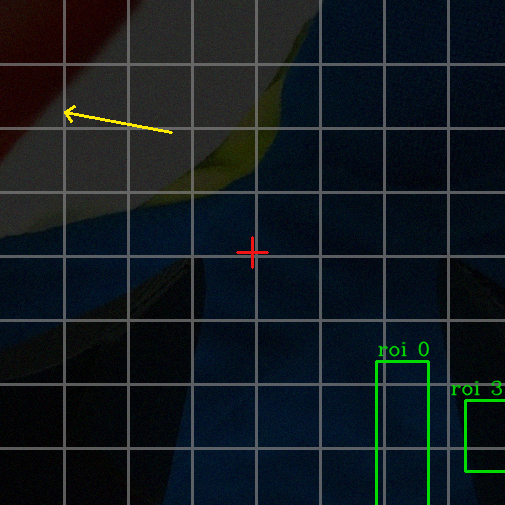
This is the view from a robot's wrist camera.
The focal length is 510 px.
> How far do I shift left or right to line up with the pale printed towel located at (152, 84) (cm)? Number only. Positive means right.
-5.6
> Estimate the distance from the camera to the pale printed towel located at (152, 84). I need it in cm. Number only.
17.2
